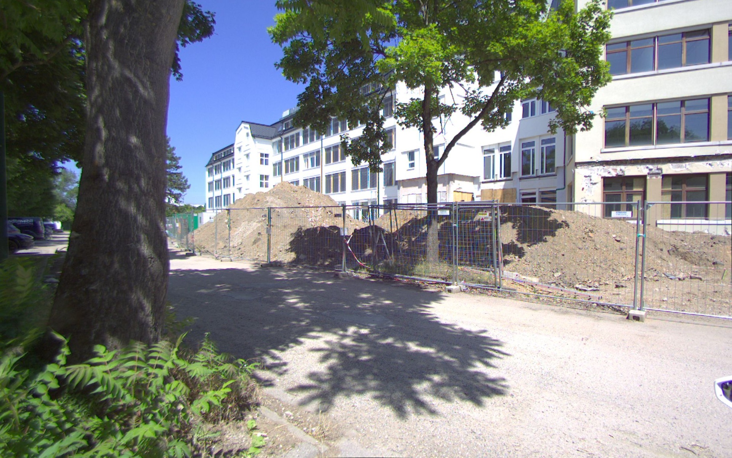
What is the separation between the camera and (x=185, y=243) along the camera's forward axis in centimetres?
1992

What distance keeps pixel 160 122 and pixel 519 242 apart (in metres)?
11.8

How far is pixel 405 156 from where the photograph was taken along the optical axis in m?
37.9

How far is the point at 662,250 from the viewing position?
13499 mm

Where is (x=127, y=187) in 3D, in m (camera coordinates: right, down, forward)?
(-1.46, -0.26, 2.27)

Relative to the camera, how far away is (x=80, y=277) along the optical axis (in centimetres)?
212

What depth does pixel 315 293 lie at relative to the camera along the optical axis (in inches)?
316

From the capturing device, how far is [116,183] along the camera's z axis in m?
2.24

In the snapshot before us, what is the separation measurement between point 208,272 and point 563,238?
11.2 metres

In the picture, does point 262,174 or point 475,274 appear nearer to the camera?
point 475,274

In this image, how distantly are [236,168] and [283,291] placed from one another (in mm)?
71184

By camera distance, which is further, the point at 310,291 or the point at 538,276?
the point at 538,276

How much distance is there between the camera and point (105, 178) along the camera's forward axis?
2228mm

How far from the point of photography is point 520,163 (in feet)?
130

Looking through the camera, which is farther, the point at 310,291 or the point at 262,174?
the point at 262,174

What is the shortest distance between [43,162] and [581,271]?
1801cm

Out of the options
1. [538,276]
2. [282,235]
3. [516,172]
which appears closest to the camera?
[538,276]

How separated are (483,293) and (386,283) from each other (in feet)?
7.69

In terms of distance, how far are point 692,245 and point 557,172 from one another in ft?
57.4

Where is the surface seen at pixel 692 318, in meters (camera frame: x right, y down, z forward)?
(5.63, 1.45, 6.53)

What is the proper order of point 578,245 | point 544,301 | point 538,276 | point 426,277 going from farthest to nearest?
point 578,245, point 538,276, point 426,277, point 544,301

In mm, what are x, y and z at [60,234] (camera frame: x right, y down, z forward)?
(-1746, 13, 2124)

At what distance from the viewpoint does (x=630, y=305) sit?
22.6 ft
